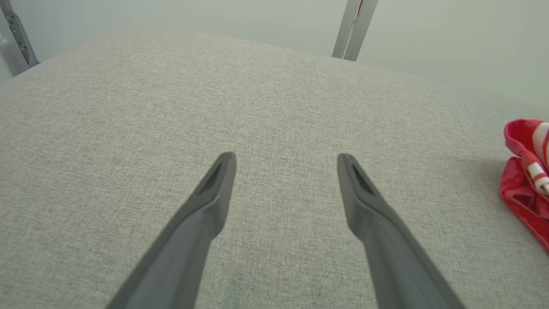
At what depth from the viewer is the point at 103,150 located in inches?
8.08

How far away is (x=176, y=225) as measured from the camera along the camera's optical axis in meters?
0.072

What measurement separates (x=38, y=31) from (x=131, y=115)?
900 mm

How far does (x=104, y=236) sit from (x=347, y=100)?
0.895ft

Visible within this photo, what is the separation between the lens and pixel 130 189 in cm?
18.4

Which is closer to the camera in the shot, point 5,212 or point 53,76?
point 5,212

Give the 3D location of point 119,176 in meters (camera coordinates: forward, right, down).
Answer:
(0.191, -0.117, 0.016)

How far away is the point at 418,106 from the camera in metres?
0.319

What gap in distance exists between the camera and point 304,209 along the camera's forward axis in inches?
7.48

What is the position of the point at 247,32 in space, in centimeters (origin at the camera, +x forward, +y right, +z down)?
(72.8, -7.9, -35.9)

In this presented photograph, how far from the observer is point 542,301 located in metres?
0.164

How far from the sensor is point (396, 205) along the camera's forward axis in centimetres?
20.2

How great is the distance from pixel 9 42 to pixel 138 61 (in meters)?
0.529

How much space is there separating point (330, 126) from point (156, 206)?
17.7 centimetres

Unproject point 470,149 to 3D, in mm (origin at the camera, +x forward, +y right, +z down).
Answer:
(266, 213, -6)

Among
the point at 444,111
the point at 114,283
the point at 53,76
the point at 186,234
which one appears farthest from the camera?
the point at 444,111

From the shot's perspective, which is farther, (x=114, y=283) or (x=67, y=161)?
(x=67, y=161)

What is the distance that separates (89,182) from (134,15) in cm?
74.3

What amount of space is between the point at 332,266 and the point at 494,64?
898mm

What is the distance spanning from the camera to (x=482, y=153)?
26.4 cm

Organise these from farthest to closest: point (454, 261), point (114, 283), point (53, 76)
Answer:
1. point (53, 76)
2. point (454, 261)
3. point (114, 283)

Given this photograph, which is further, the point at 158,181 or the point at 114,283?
the point at 158,181

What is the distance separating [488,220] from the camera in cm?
20.2
